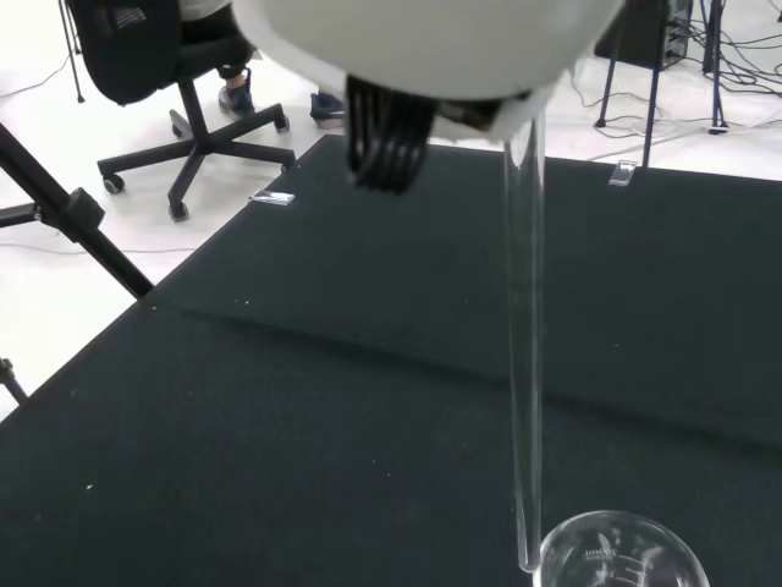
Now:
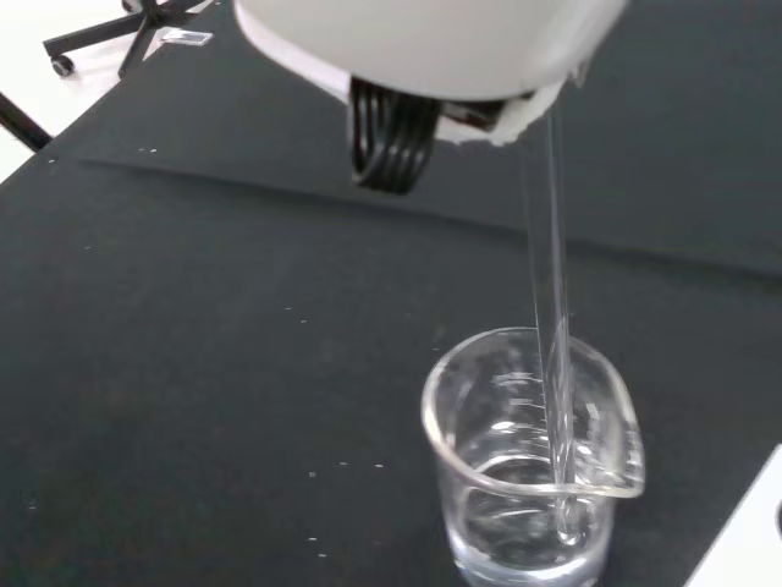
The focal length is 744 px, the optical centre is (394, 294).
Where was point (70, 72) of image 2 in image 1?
[120, 190]
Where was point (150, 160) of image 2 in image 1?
[243, 313]
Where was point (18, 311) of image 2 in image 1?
[130, 452]
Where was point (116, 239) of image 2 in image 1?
[215, 386]
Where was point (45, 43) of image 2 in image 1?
[99, 163]
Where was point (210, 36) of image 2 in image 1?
[292, 197]
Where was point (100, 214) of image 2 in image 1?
[200, 362]
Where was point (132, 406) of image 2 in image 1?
[237, 551]
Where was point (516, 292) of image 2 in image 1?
[581, 458]
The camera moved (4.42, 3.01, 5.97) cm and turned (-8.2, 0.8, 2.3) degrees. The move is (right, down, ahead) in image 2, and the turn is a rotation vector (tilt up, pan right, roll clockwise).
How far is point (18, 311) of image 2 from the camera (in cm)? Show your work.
In image 1: (130, 452)
Lens distortion: small
With the camera's turn undone = (130, 452) rotated by (8.2, -0.8, -2.3) degrees = (128, 354)
Shift in x = 128 - 18 = 110 px
Pixels from centre = 128 - 394 = -266 px
Depth = (focal length * move right - pixels from centre * move ahead) / shift = (744 * 4.42 - (-266) * 5.97) / 110 = (3288.48 - (-1588.02)) / 110 = 4876.5 / 110 = 44.3 cm
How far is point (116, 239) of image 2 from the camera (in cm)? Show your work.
In image 1: (215, 386)
Lens distortion: small
With the camera's turn undone = (215, 386) rotated by (8.2, -0.8, -2.3) degrees = (207, 286)
Shift in x = 207 - 116 = 91 px
Pixels from centre = 207 - 394 = -187 px
Depth = (focal length * move right - pixels from centre * move ahead) / shift = (744 * 4.42 - (-187) * 5.97) / 91 = (3288.48 - (-1116.39)) / 91 = 4404.87 / 91 = 48.4 cm
